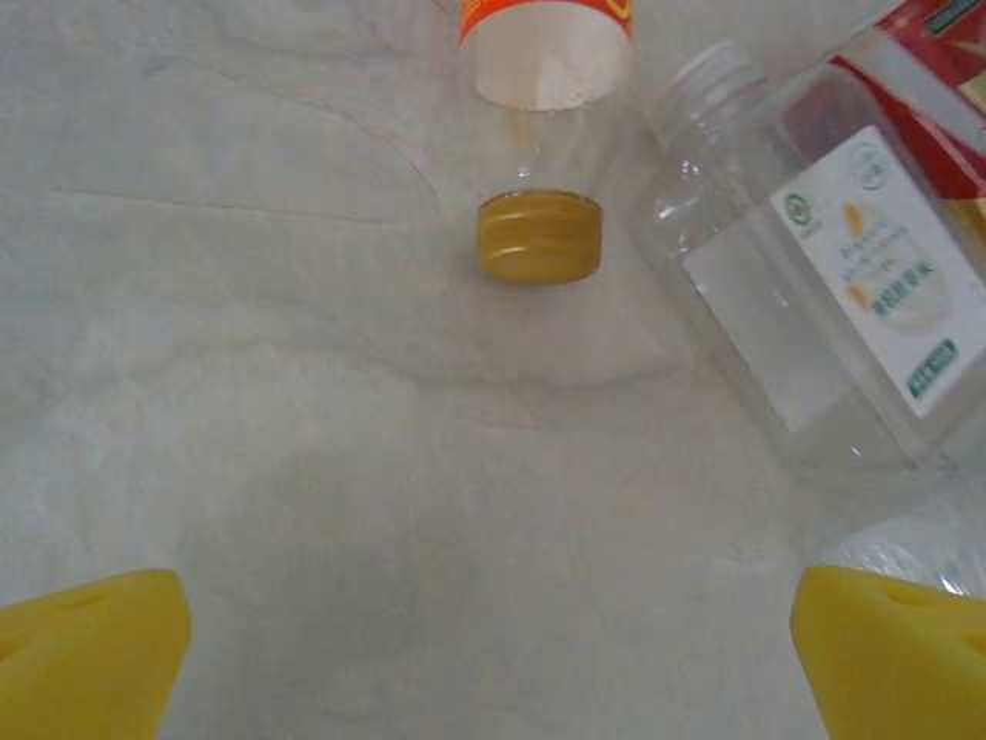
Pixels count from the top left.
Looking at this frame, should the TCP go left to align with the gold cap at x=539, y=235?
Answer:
no
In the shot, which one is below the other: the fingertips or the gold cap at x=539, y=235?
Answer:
the fingertips
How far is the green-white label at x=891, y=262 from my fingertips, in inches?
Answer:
about 7 inches
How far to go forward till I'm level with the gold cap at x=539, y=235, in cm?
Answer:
about 11 centimeters
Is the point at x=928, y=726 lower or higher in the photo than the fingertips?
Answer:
lower
